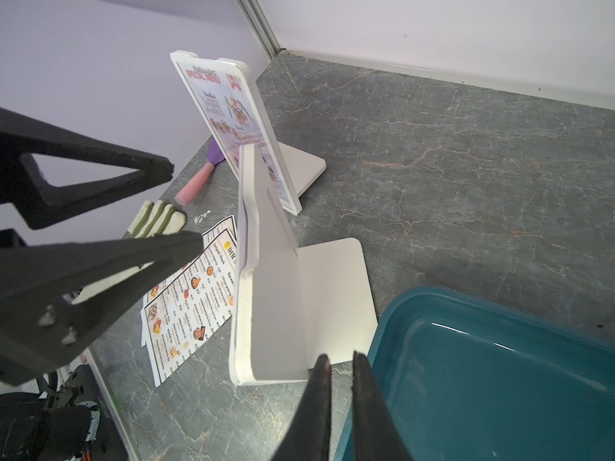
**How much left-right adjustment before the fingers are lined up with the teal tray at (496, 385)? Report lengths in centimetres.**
right by 15.6

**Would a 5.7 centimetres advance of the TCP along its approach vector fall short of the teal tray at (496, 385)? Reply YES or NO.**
YES

